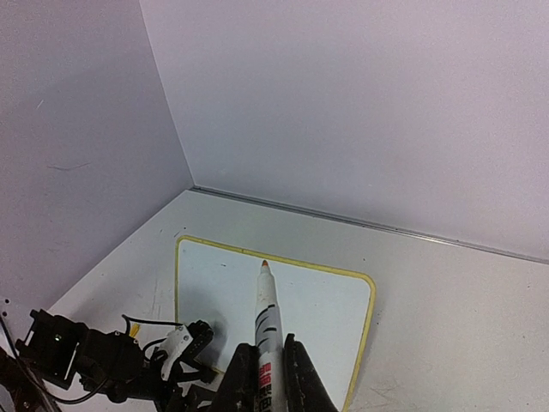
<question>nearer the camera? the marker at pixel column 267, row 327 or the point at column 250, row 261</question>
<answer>That's the marker at pixel column 267, row 327.</answer>
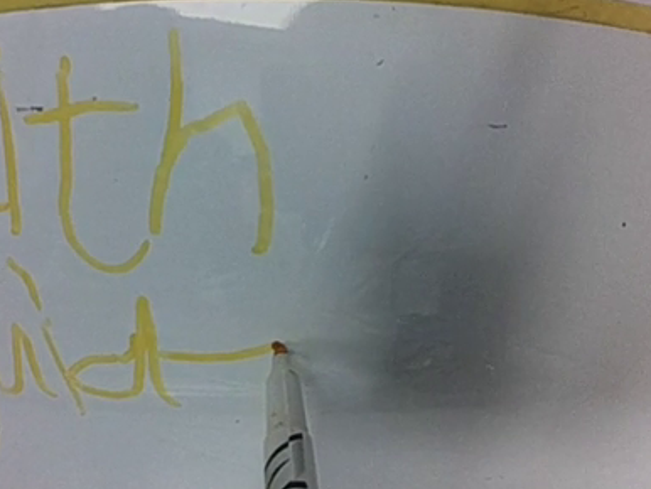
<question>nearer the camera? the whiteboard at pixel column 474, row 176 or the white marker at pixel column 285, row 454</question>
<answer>That's the white marker.</answer>
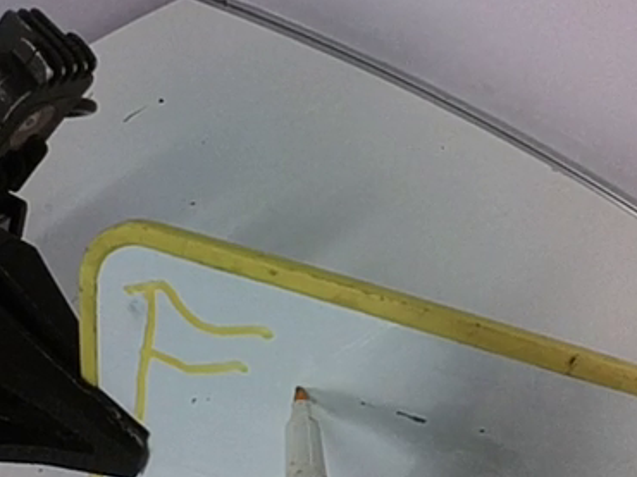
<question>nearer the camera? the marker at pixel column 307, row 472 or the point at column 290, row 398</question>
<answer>That's the marker at pixel column 307, row 472.</answer>
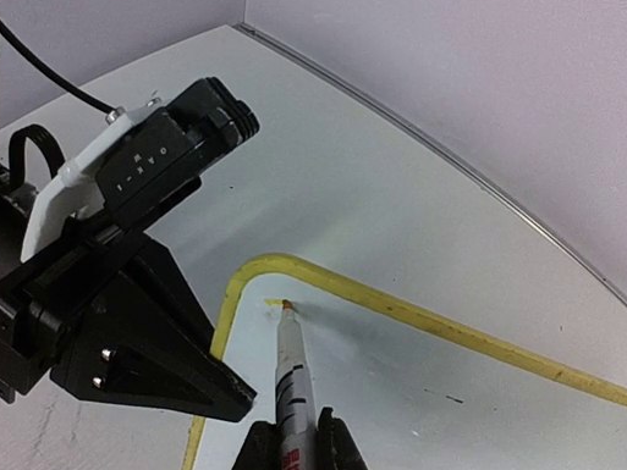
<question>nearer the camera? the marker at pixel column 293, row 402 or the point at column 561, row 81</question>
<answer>That's the marker at pixel column 293, row 402.</answer>
